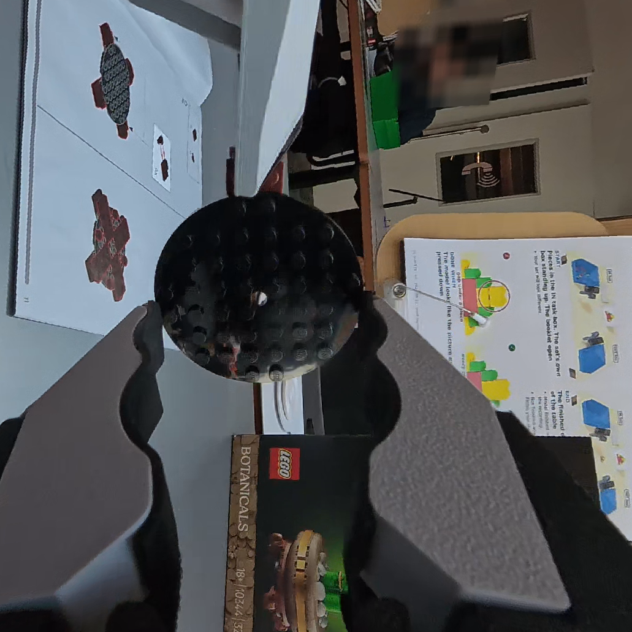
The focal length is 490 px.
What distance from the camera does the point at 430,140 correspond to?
4.731 meters

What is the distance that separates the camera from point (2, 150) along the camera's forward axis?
0.191 m

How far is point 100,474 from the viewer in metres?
0.074

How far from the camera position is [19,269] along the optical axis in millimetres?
192

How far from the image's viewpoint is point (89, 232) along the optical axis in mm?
240

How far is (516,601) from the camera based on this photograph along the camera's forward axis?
6.3 centimetres

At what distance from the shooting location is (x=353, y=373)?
4.504ft

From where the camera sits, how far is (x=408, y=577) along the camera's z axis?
0.066 m

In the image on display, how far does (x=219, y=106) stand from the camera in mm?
435
